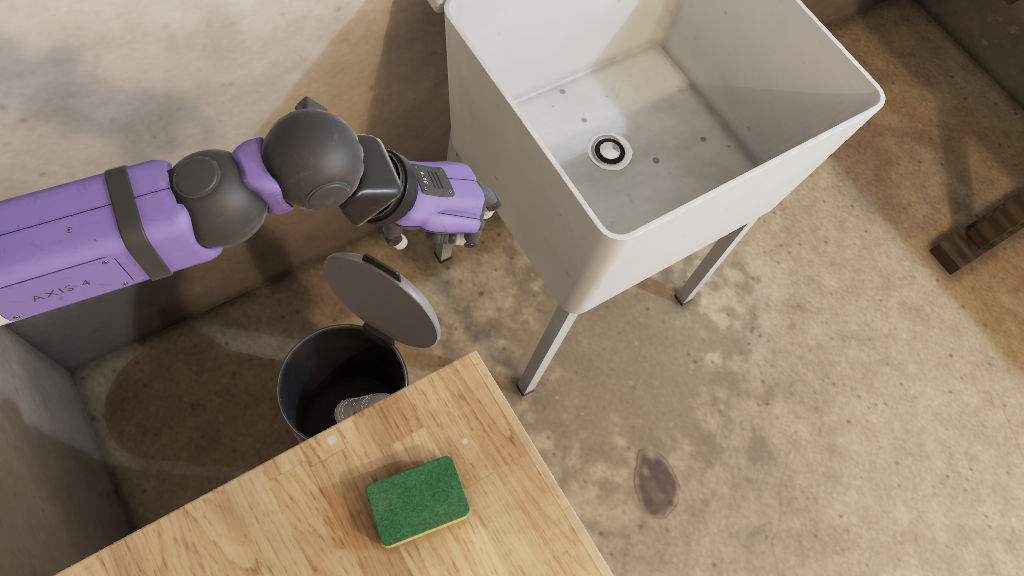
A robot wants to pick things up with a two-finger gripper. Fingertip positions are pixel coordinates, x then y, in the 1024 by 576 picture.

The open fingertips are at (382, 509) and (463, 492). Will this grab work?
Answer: No

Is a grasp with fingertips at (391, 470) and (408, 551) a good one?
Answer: Yes

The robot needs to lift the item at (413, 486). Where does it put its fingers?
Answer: [[404, 464], [431, 543]]

